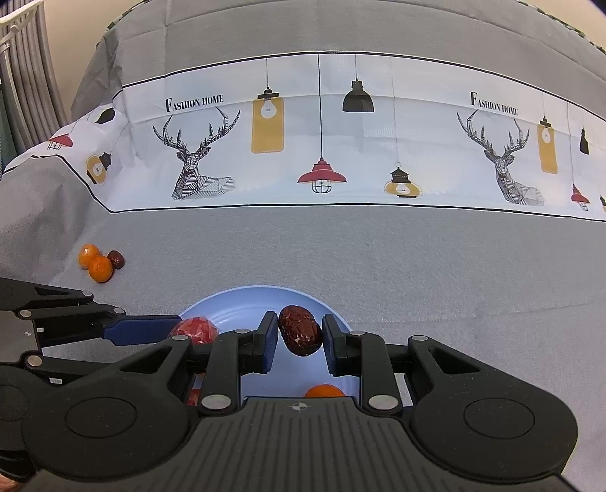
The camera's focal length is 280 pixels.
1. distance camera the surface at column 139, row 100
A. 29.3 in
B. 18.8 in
B.
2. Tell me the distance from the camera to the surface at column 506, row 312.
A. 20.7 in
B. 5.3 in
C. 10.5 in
C.
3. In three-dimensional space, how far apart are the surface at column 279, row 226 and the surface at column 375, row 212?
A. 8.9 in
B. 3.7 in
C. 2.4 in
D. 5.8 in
D.
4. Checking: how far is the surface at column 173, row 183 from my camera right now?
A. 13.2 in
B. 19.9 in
B.
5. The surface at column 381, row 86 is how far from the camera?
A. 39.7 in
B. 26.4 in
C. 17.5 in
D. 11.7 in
C.
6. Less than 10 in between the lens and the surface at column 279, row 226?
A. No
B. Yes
A.
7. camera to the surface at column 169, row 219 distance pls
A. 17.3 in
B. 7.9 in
A.
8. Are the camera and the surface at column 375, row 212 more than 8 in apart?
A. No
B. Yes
B.
